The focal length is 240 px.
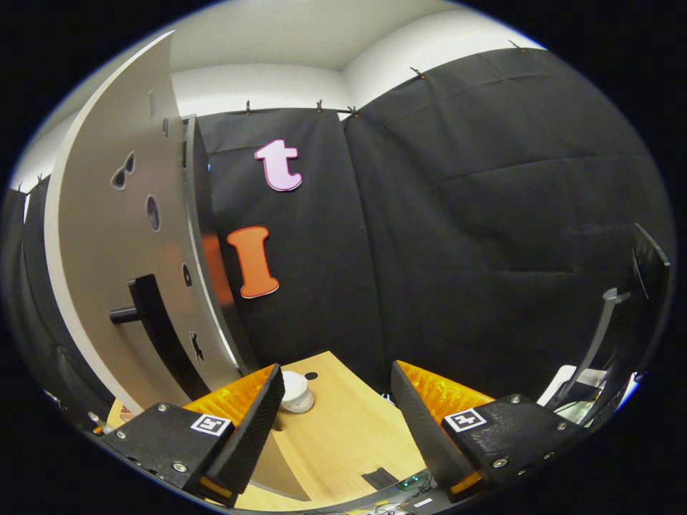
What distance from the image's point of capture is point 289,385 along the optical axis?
0.58 metres

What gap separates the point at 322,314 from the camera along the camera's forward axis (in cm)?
105.2

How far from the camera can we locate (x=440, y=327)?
825 mm

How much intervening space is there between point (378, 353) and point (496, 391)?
720 millimetres

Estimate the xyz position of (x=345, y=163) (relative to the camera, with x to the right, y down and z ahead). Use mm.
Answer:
(14, -573, 1135)

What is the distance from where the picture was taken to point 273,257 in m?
0.96

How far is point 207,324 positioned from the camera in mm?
344

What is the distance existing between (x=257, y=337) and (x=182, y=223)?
752 millimetres

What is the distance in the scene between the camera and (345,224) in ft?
3.66

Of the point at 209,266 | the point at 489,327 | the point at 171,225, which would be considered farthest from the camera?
the point at 489,327

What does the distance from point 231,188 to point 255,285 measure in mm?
491

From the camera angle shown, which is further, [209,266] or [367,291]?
[367,291]

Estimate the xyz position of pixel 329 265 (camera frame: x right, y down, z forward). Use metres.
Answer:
(-0.065, 0.040, 1.072)

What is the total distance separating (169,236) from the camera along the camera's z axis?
0.25 m

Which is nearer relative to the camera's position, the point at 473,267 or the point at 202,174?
the point at 202,174

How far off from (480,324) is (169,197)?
91.9 centimetres

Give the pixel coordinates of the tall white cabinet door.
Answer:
[110, 257]

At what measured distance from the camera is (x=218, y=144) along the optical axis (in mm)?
831
